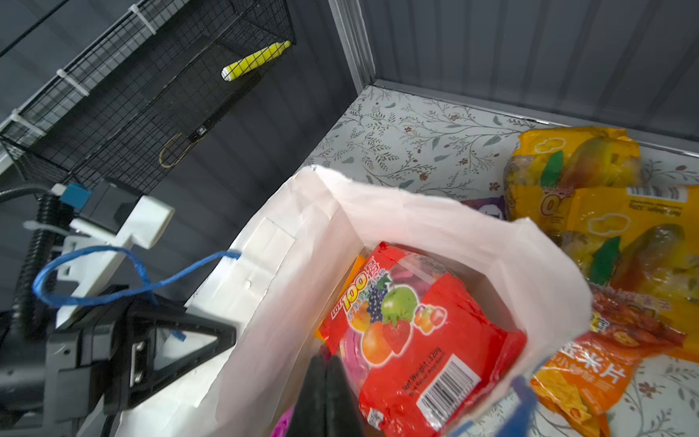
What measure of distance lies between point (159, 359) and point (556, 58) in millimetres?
647

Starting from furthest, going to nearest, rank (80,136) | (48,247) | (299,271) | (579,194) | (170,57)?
(170,57) > (80,136) > (579,194) > (299,271) > (48,247)

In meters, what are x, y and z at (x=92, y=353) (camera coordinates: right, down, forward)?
(-0.147, 0.072, 0.139)

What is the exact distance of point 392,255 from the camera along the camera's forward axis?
0.283 meters

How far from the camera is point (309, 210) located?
0.247 meters

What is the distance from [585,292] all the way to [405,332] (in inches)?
5.26

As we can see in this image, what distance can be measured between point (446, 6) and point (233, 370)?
2.029 feet

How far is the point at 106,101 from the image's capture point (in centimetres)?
35.9

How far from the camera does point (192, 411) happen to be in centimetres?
19.9

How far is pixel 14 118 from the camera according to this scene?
29.1 cm

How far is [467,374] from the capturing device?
8.13 inches

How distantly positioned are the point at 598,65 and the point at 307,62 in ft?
1.692

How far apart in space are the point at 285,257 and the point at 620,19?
0.519 m

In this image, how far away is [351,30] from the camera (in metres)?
0.640

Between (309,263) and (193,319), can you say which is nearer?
(193,319)

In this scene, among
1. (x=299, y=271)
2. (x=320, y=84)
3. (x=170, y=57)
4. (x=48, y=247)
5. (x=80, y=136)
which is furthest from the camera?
(x=320, y=84)

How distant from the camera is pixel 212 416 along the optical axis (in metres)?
0.218

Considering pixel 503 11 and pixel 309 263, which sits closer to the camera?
pixel 309 263

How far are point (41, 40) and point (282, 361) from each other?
1.558ft

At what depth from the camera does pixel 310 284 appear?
284 millimetres

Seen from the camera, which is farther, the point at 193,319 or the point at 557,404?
the point at 557,404

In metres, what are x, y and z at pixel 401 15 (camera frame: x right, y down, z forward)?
(0.105, -0.396, 0.563)

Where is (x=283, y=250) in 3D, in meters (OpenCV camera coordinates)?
(-0.062, 0.027, 0.240)
